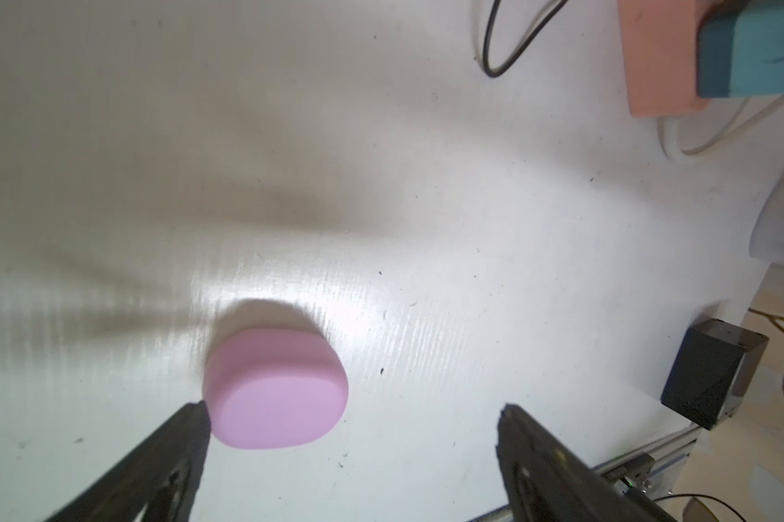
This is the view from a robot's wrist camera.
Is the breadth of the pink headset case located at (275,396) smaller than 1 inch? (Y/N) N
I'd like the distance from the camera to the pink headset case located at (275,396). 4.5 inches
